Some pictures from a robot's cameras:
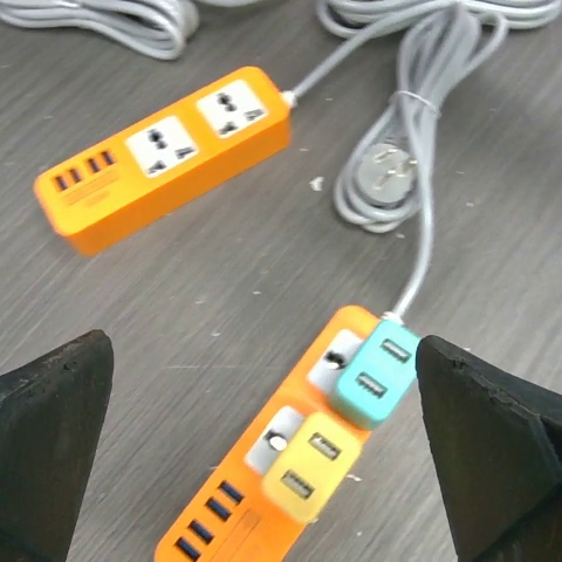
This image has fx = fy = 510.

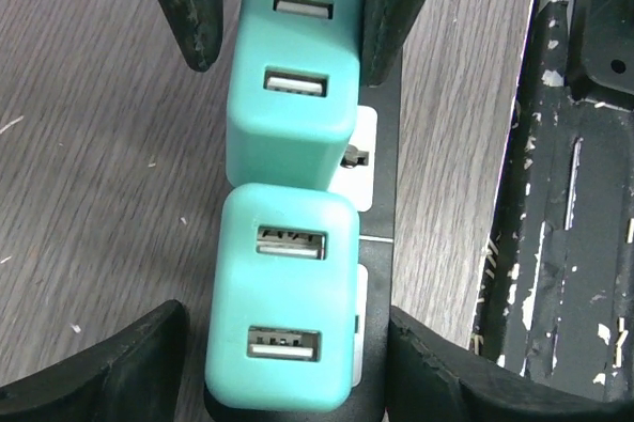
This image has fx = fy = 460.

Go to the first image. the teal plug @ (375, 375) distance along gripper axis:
2 centimetres.
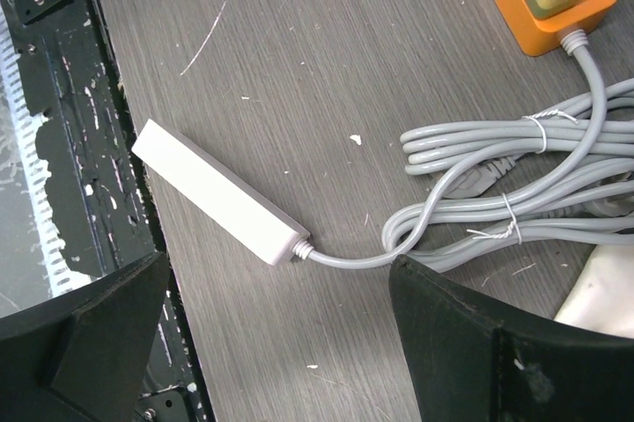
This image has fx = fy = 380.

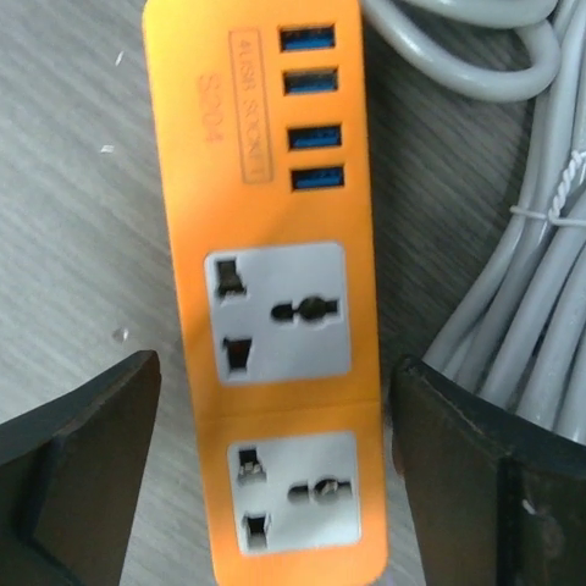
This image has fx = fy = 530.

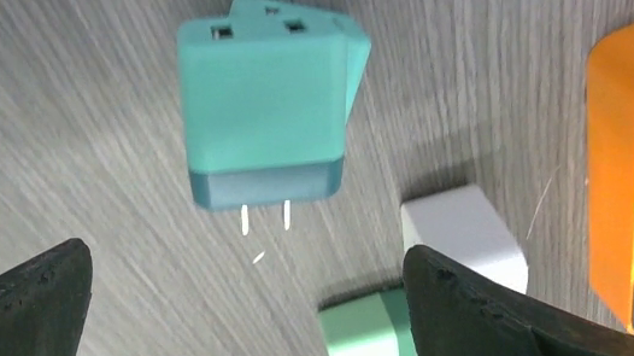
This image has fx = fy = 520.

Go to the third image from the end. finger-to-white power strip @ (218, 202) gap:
14 centimetres.
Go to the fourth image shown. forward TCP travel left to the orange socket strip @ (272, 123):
2 centimetres.
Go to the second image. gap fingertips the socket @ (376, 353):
4 centimetres.
